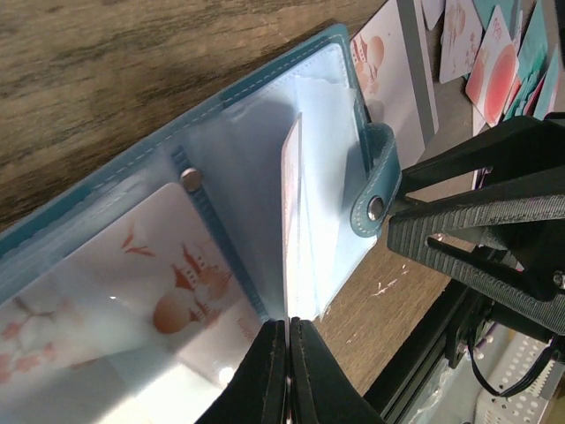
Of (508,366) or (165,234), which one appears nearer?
(165,234)

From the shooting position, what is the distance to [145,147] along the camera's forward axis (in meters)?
0.085

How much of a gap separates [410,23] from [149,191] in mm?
138

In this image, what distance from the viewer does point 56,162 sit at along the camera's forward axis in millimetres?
74

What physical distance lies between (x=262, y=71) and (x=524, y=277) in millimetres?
132

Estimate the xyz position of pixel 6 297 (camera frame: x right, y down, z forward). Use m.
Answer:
(-0.058, 0.017, 0.071)

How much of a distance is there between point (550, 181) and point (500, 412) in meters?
0.606

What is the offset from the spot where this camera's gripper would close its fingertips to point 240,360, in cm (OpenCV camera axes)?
(-1.7, 1.9, 3.1)

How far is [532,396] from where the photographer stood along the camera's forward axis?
0.555 metres

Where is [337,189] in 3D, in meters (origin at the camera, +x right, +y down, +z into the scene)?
(0.020, -0.010, 0.134)

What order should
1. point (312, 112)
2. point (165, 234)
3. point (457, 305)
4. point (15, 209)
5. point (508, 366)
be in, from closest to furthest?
point (15, 209) → point (165, 234) → point (312, 112) → point (457, 305) → point (508, 366)

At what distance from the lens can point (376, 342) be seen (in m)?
0.226

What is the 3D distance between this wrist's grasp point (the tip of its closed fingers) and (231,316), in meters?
0.031

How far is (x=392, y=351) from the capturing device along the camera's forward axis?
0.829ft

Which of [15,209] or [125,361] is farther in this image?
[125,361]

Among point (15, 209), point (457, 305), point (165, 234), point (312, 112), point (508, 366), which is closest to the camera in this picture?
point (15, 209)

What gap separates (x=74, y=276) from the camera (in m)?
0.080

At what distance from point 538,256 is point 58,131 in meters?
0.165

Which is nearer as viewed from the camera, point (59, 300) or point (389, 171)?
point (59, 300)

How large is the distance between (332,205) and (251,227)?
1.40 inches

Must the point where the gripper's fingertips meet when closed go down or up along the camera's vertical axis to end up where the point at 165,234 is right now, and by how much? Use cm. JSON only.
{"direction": "up", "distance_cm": 2.9}

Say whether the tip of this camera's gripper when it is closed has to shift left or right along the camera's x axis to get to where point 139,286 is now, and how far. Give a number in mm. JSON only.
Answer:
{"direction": "left", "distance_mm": 40}

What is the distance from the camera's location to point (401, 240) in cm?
14.0

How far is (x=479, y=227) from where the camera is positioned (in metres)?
0.173

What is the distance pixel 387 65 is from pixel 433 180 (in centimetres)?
5.6

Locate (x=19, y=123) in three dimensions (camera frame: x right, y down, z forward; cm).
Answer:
(-5.3, -1.8, 6.8)

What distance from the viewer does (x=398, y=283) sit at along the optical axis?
22.6 cm
